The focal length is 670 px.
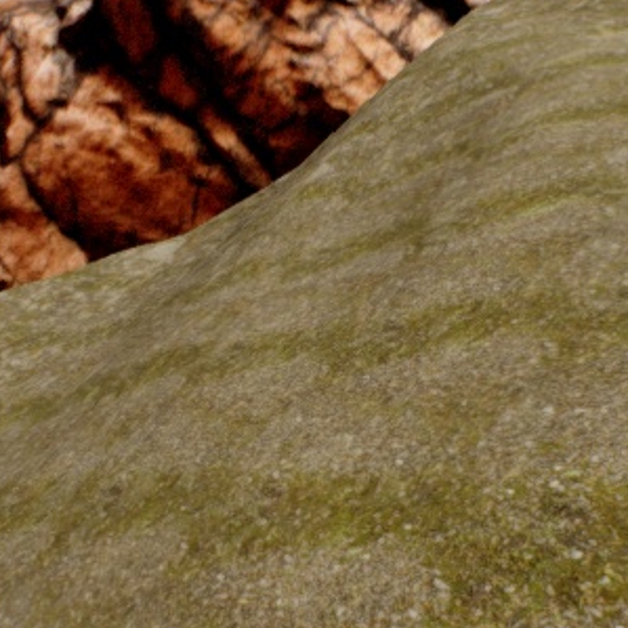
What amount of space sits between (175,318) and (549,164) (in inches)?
310

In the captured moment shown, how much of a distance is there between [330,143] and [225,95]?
16.7ft

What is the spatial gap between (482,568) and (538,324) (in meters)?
3.35

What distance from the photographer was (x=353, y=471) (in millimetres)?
6438

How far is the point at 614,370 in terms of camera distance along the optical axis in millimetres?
5994

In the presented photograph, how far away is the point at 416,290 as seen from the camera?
955cm

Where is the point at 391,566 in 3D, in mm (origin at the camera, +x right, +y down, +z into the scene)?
(604, 1967, 5064)

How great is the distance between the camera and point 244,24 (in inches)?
903

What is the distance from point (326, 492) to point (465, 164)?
28.0ft

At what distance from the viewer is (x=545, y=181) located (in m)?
10.6

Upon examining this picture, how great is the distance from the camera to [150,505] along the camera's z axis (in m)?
7.89

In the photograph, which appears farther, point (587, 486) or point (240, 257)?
point (240, 257)

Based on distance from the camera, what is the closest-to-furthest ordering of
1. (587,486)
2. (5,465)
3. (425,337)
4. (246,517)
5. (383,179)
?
(587,486) → (246,517) → (425,337) → (5,465) → (383,179)

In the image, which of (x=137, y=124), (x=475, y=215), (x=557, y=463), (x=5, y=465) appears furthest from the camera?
(x=137, y=124)

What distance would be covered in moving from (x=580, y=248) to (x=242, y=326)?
573 centimetres

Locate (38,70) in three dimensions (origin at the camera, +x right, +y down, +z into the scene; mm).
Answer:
(-9517, -8309, 24028)

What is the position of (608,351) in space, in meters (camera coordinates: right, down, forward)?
(2.75, 0.37, 6.30)

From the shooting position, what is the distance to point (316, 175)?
56.5 ft

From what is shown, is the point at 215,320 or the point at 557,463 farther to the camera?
the point at 215,320

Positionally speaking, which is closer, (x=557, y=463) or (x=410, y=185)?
(x=557, y=463)

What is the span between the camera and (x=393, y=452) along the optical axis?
253 inches

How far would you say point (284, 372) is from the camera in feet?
30.5

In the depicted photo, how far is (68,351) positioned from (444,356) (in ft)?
45.4
